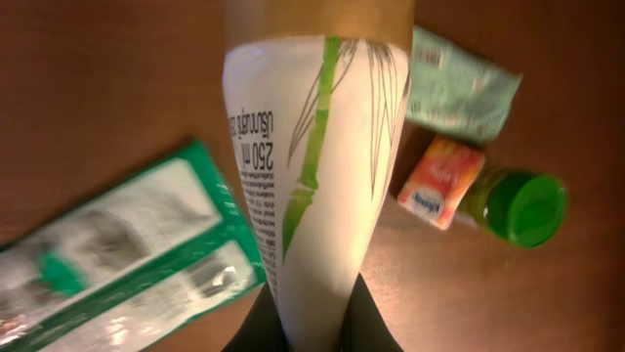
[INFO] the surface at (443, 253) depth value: 0.355 meters
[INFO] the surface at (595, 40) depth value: 0.361 meters
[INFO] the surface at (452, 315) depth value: 0.378 meters
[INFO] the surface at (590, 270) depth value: 0.438 meters
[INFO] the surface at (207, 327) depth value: 0.291 meters
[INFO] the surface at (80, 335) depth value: 0.250 meters
